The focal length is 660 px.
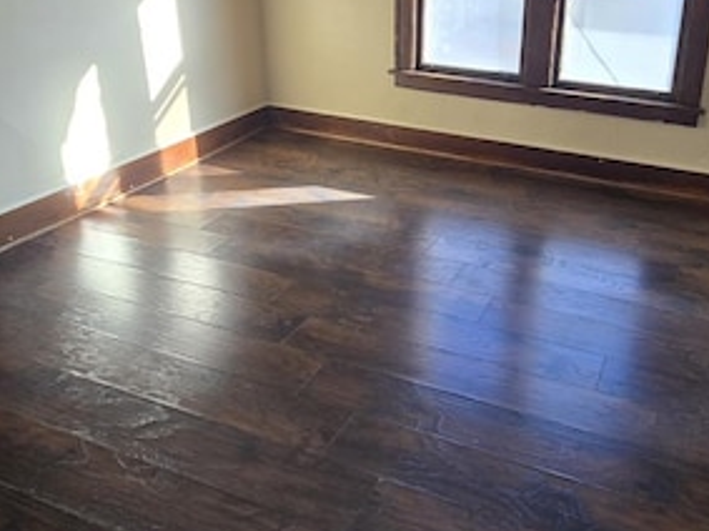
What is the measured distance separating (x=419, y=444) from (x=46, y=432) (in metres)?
1.09

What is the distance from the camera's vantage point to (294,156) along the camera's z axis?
4218mm

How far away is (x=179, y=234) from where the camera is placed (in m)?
3.35

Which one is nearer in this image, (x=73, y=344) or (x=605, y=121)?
(x=73, y=344)

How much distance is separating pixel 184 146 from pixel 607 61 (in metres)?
2.51

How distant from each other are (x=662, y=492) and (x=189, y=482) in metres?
1.30

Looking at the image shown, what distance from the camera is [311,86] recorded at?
4397 mm

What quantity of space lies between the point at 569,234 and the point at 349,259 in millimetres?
1082

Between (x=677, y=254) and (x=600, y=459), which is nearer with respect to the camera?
(x=600, y=459)

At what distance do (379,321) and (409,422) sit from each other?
1.80ft

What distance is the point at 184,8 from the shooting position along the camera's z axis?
3.82 metres

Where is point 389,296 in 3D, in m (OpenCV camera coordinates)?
(0.17, 0.11, 2.75)

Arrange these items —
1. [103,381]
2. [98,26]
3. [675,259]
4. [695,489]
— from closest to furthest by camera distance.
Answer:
[695,489] < [103,381] < [675,259] < [98,26]

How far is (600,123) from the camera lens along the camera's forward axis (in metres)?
3.50

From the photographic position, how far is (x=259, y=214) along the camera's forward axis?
11.5 feet

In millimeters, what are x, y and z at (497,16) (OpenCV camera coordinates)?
(839, -1461, 3598)

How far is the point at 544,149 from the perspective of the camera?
3736mm

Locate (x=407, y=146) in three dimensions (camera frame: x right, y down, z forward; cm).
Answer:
(37, -79, 420)

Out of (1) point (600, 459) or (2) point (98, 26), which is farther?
(2) point (98, 26)

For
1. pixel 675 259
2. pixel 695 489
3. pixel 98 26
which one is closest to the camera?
pixel 695 489

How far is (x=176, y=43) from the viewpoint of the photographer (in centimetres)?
384

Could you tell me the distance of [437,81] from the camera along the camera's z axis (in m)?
3.88

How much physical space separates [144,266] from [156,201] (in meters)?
0.71
